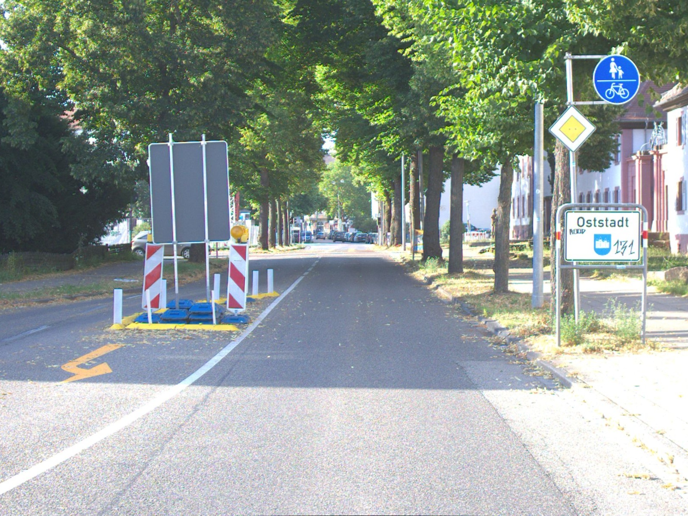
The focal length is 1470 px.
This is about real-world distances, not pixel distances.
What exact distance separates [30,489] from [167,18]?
3424 cm

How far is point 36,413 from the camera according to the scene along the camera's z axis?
12.2 m

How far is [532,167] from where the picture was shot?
2889 cm

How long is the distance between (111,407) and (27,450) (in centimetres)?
246

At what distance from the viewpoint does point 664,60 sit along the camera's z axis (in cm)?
1863

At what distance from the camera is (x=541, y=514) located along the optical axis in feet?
27.3

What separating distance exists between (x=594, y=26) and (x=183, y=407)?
8.48 meters

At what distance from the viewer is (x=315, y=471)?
9576mm

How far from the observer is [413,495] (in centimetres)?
880

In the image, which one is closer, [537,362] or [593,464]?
[593,464]

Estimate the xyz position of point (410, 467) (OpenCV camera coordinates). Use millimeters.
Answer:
(441, 1380, 9779)

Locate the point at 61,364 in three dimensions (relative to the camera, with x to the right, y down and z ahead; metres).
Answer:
(-3.12, 1.17, 16.30)

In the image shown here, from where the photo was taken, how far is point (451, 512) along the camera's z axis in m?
8.24

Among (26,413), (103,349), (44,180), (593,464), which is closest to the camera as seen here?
(593,464)

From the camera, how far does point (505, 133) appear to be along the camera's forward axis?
2922 cm

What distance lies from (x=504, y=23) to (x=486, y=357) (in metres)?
4.30

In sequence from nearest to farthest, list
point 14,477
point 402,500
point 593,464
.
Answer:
1. point 402,500
2. point 14,477
3. point 593,464

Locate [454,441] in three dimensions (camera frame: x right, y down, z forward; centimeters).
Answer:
(82, 135, 1090)

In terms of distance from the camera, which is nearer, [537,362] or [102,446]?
[102,446]

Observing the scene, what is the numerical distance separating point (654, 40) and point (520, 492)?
1046 centimetres

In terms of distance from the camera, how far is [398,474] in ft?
30.9

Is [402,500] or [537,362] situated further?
[537,362]

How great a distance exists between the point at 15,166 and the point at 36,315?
1125 inches
